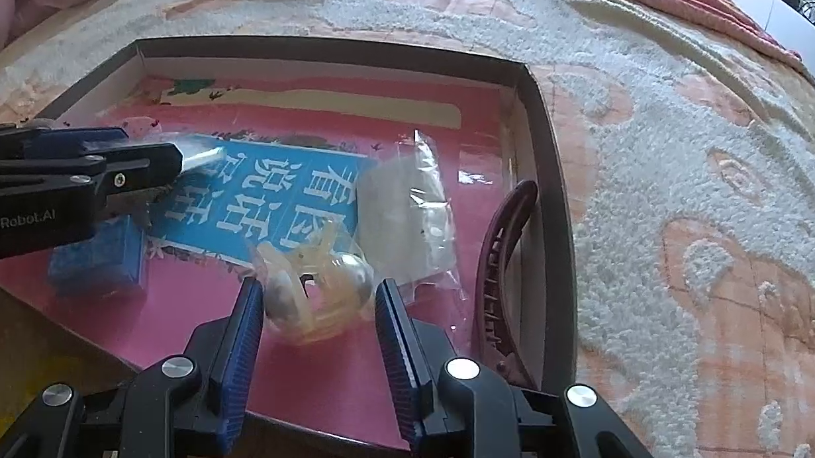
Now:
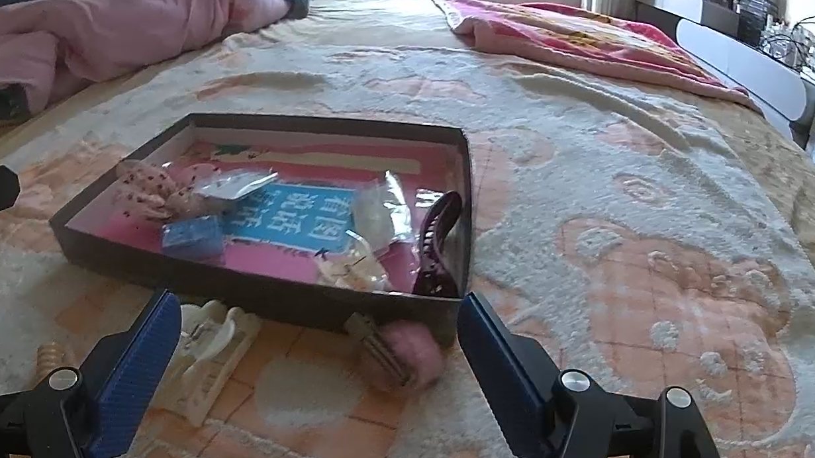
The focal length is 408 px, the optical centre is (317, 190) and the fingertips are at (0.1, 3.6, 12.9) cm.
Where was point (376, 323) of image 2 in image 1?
out of view
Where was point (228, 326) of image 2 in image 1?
out of view
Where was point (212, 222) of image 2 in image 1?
[123, 229]
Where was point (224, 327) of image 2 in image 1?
out of view
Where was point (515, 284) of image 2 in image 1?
[608, 347]
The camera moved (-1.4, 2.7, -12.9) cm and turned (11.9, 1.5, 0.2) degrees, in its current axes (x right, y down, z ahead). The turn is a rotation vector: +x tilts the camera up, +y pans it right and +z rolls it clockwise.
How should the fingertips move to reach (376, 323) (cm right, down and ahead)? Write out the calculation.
In image 1: out of view, so can't triangulate
Depth by eye ≈ 20.1 cm
Right of the camera ≈ 3.0 cm
Down from the camera ≈ 6.8 cm
Offset = (right, down, depth) - fingertips = (3.0, 6.8, 20.1) - (0.1, 3.6, 12.9) = (2.9, 3.2, 7.2) cm
Between the fingers? no
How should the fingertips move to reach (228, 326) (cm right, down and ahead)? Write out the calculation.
In image 1: out of view, so can't triangulate
Depth by eye ≈ 18.9 cm
Right of the camera ≈ -4.4 cm
Down from the camera ≈ 6.7 cm
Offset = (right, down, depth) - fingertips = (-4.4, 6.7, 18.9) - (0.1, 3.6, 12.9) = (-4.5, 3.1, 6.0) cm
Between the fingers? no
